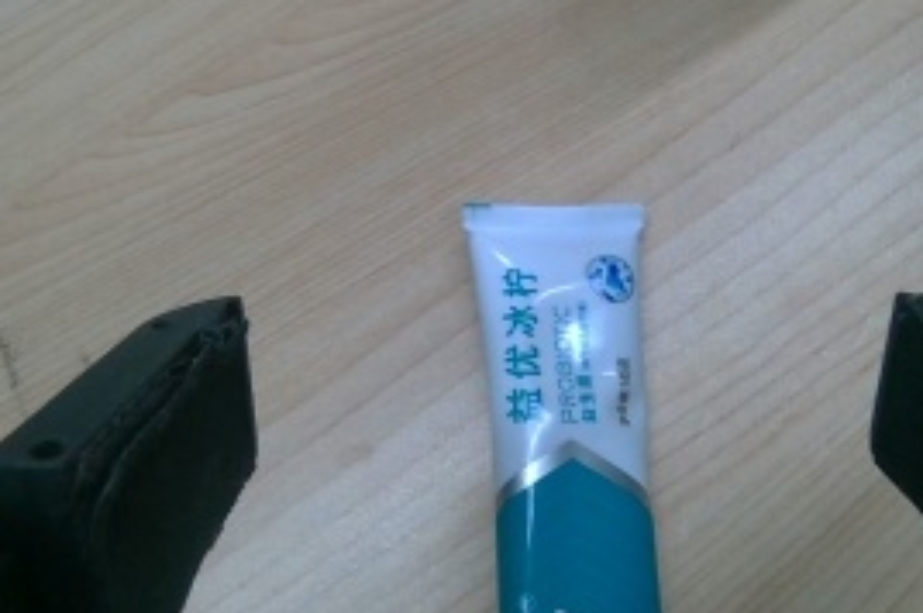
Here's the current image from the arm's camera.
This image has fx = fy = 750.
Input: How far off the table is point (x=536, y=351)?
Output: Point (x=536, y=351) is 1.9 centimetres above the table.
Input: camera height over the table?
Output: The camera is 18.5 centimetres above the table.
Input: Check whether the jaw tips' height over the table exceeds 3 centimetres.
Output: Yes
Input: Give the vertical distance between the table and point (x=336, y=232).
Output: Point (x=336, y=232) is 0.0 centimetres above the table.
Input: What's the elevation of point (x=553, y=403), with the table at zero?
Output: Point (x=553, y=403) is 2.0 centimetres above the table.
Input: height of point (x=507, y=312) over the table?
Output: Relative to the table, the height of point (x=507, y=312) is 1.8 centimetres.
